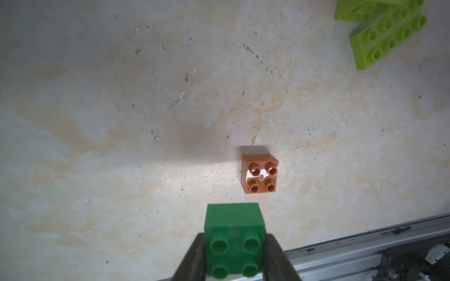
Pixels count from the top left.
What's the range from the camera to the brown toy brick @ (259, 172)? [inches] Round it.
6
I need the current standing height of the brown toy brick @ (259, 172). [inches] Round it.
1
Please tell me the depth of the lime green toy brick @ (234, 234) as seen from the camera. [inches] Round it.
3
